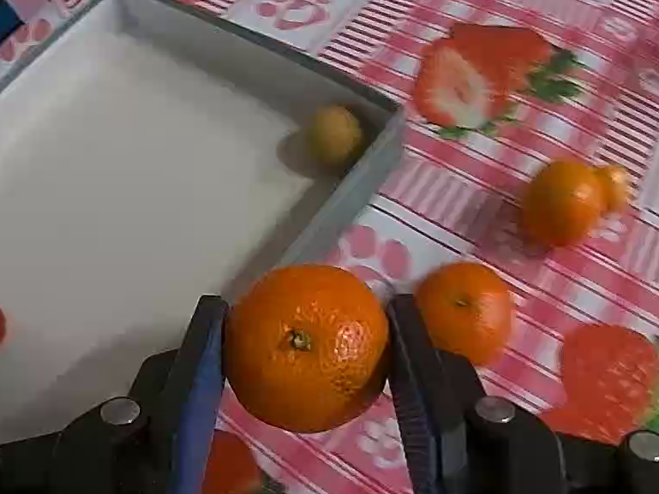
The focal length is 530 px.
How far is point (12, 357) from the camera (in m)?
0.208
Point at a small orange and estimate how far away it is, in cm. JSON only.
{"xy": [562, 202], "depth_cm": 17.4}
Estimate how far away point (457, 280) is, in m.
0.165
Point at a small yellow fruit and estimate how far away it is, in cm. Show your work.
Pixel: (333, 129)
Endpoints: (314, 155), (354, 115)
Apparent size = √((354 − 314)² + (155 − 115)²) = 57 px
True size ≈ 2.4 cm
Depth = focal length × true size / apparent size = 530 × 2.4 / 57 = 22.3 cm
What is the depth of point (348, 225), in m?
0.213
